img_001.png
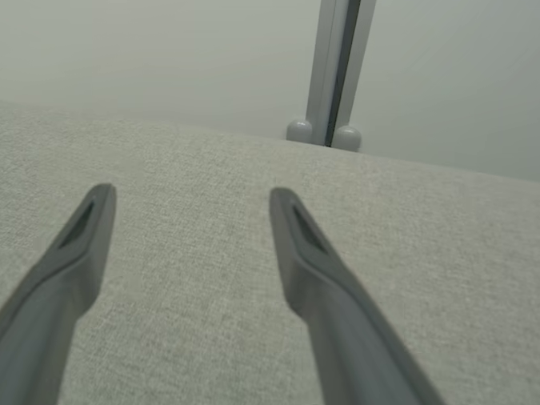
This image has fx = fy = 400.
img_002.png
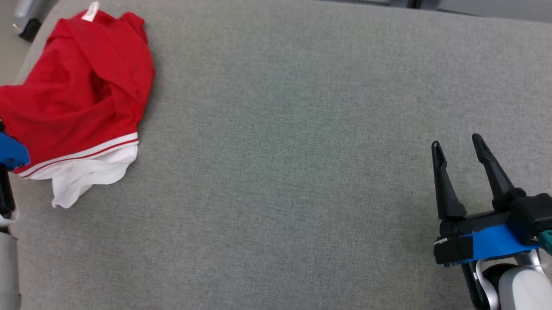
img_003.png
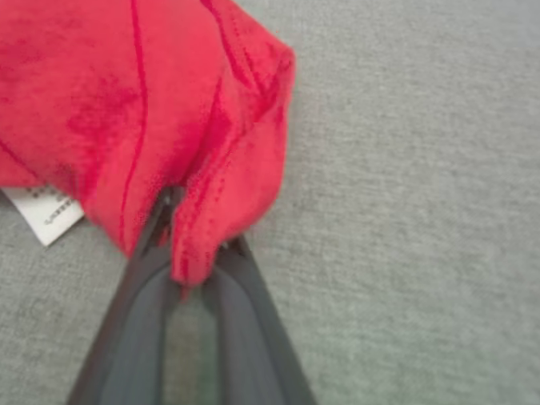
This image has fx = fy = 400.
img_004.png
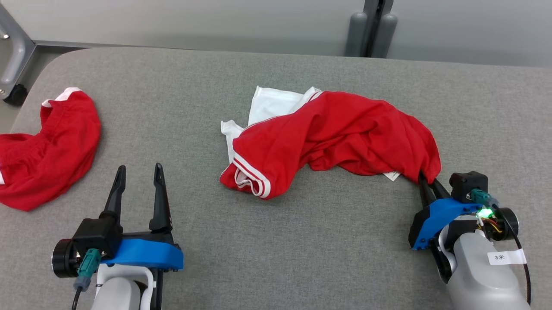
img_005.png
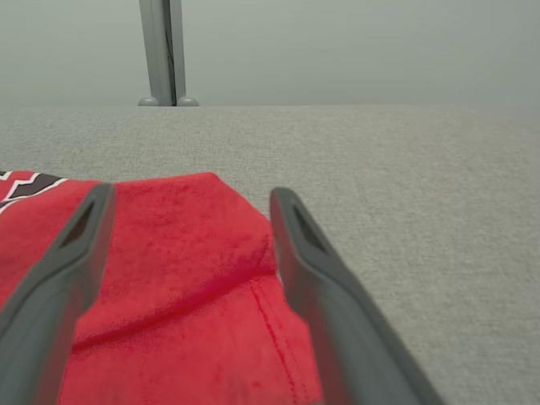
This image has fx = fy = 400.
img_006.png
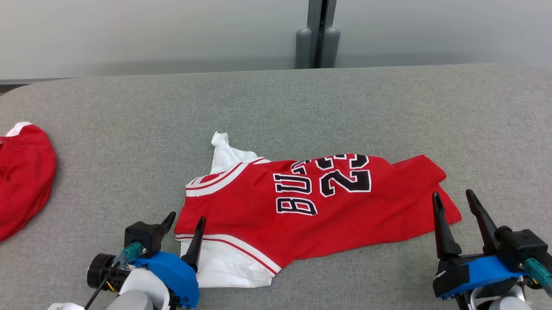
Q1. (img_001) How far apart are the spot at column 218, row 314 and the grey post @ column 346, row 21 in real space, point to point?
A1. Straight line: 0.470m.

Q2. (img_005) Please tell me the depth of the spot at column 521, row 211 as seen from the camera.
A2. Approximately 0.278m.

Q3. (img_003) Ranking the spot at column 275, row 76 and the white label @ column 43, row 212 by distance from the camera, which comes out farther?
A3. The spot at column 275, row 76 is farther.

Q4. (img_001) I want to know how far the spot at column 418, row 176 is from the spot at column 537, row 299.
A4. Close to 0.119m.

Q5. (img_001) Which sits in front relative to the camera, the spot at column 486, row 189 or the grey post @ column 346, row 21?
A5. That would be the spot at column 486, row 189.

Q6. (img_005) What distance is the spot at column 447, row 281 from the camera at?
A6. It's about 0.226m away.

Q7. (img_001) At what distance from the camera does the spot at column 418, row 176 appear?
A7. Depth: 0.313m.

